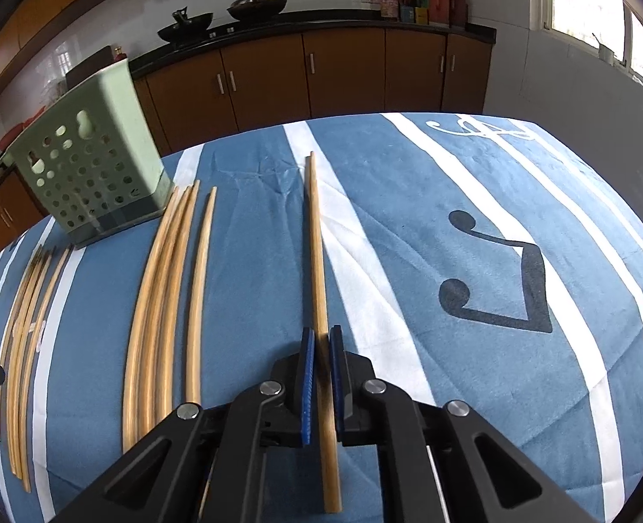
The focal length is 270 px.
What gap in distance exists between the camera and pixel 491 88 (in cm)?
118.3

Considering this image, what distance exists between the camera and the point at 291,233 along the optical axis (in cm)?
17.9

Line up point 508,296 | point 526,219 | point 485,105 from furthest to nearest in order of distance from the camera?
point 485,105 > point 526,219 > point 508,296

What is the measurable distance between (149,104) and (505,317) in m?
1.470

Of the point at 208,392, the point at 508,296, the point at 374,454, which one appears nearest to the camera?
the point at 374,454

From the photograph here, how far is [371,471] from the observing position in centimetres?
8.8

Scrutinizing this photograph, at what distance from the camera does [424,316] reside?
0.133 metres

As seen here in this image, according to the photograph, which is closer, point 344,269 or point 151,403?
point 151,403

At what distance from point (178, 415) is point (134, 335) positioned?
0.099 metres

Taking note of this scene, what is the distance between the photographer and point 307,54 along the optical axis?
98.4 centimetres

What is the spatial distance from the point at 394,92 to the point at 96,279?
1522 mm

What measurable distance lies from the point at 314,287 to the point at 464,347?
87 millimetres

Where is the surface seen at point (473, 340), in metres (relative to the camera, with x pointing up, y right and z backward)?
(-0.041, 0.080, -0.121)

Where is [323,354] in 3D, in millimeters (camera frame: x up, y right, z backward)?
(-44, 1, -121)

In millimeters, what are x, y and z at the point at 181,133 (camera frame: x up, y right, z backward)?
(651, -709, -1118)

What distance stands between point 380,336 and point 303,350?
0.046 meters

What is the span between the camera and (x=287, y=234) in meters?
0.179

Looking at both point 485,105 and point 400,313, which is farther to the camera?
point 485,105

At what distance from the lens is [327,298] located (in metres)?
0.146

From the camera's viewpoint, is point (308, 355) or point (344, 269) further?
point (344, 269)

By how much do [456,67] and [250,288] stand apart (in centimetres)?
169.9

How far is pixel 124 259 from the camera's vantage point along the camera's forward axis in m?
0.179

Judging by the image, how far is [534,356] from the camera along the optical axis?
0.109 meters
